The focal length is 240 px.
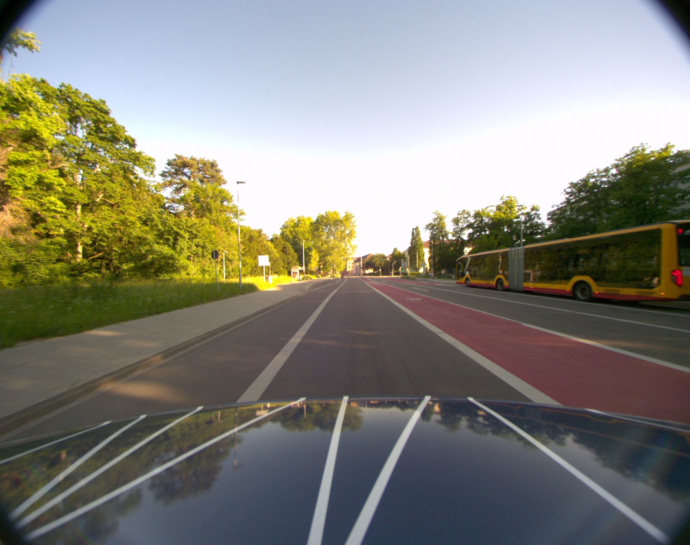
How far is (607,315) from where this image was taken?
8774mm

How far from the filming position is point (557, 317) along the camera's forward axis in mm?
8214

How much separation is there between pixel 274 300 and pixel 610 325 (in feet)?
47.4

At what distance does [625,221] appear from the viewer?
102 ft

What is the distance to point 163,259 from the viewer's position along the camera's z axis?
26.2m

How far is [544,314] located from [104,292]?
1651cm

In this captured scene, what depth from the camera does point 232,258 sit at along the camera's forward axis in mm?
33502

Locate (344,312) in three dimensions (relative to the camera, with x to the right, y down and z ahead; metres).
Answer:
(-0.07, 1.56, 10.02)

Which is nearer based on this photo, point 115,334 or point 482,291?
point 115,334

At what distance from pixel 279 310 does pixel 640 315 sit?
14.1 meters

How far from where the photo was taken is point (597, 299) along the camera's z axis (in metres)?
11.1

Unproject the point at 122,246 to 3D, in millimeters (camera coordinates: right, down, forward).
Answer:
(-27506, -3476, 29750)

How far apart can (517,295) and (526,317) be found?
9205mm

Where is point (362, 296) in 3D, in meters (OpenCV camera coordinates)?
(1.10, 1.42, 16.38)

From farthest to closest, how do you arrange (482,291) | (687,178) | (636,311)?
1. (687,178)
2. (482,291)
3. (636,311)

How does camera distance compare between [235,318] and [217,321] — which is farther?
[235,318]

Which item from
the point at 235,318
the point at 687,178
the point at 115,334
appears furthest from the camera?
the point at 687,178

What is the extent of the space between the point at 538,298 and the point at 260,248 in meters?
73.1

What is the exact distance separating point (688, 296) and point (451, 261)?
4918cm

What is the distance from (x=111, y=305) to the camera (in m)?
8.19

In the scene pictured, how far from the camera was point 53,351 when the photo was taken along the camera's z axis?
529cm

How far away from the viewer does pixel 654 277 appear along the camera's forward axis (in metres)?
9.02

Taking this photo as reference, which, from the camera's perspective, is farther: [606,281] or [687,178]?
[687,178]
